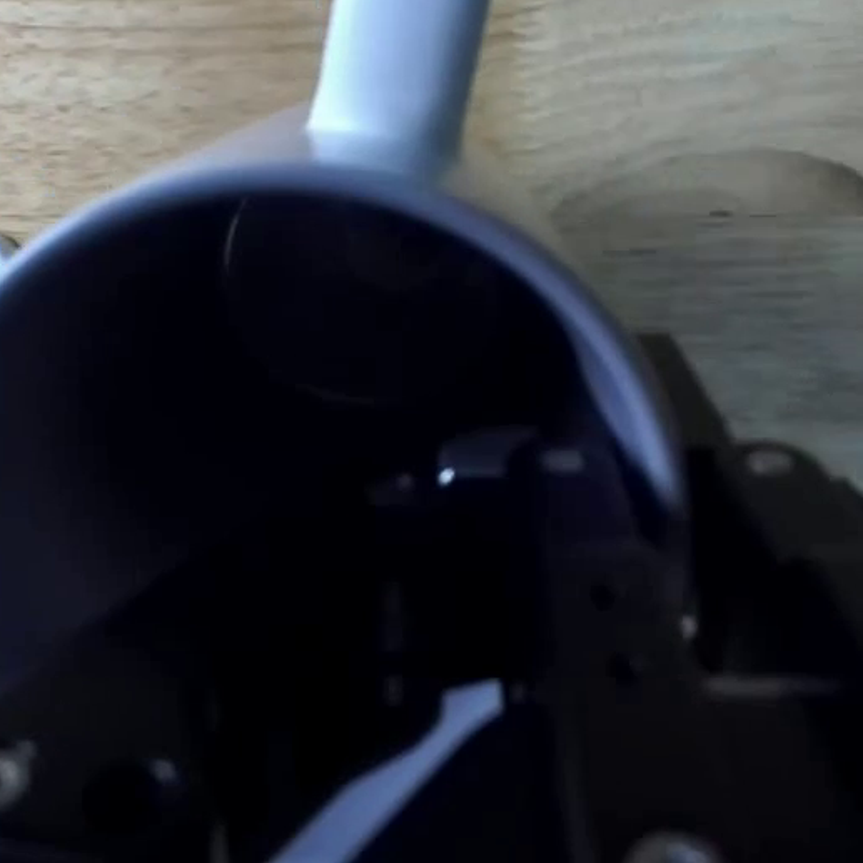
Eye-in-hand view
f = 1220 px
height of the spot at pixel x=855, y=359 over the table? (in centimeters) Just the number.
0.0
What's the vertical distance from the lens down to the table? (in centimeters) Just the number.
27.3
